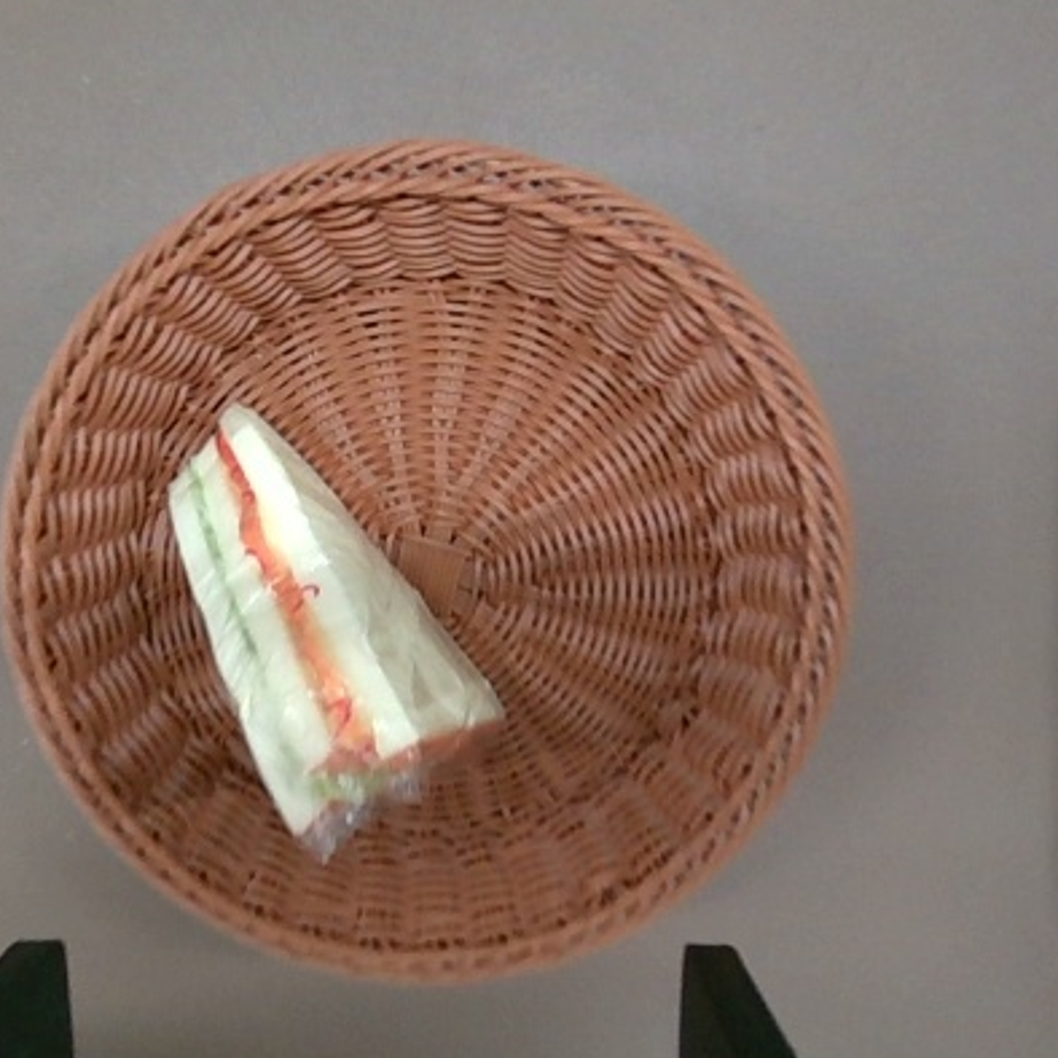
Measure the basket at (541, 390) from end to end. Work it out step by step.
Physical span ≈ 28.7 cm
Edge pixels: (22, 427), (827, 696)
Apparent span = √((827 - 22)² + (696 - 427)²) = 849 px
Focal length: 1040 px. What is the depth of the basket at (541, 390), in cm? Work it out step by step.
Depth = focal length × physical span / apparent span = 1040 × 28.7 / 849 = 35.2 cm
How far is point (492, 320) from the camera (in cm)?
37.5
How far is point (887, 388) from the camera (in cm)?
39.7
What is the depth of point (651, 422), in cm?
38.4
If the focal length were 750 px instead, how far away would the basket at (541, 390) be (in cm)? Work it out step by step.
Depth = focal length × physical span / apparent span = 750 × 28.7 / 849 = 25.4 cm
